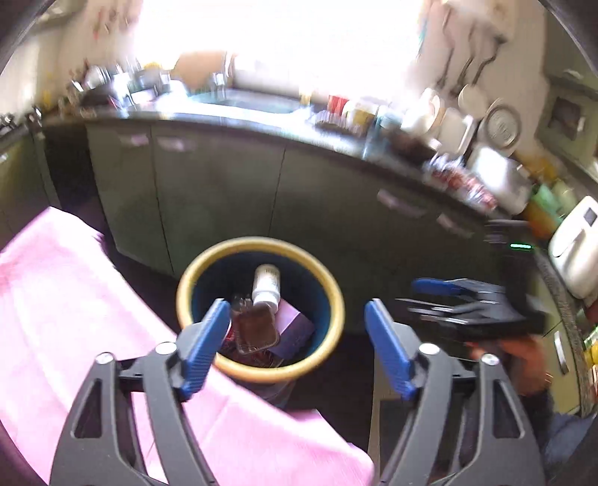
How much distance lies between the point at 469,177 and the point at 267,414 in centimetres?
84.5

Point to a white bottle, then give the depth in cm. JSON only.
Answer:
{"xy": [266, 284], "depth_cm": 36.0}

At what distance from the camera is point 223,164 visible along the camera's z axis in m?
0.54

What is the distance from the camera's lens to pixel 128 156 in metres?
0.56

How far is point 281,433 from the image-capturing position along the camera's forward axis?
5.73 inches

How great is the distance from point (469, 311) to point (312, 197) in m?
0.46

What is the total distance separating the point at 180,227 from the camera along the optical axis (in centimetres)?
71.9

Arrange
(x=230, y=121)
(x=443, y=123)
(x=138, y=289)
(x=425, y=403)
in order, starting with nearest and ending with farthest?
(x=425, y=403)
(x=230, y=121)
(x=443, y=123)
(x=138, y=289)

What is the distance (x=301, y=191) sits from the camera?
551mm

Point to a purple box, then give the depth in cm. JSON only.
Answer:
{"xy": [293, 329], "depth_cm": 33.2}

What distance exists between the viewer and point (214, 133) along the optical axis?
19.21 inches

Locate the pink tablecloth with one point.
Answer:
[75,299]

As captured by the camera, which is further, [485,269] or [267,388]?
[485,269]

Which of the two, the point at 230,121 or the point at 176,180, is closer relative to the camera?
the point at 230,121

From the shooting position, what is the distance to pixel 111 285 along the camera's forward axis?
199 mm

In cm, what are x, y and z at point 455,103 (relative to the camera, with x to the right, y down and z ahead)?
(70.0, -62.5, 68.7)

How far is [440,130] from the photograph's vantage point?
707mm

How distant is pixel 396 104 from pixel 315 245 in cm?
72.4

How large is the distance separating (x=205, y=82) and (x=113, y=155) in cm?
48.6

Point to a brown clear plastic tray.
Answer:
(258,329)

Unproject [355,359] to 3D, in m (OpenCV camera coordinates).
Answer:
(0.254, 0.491, 0.883)
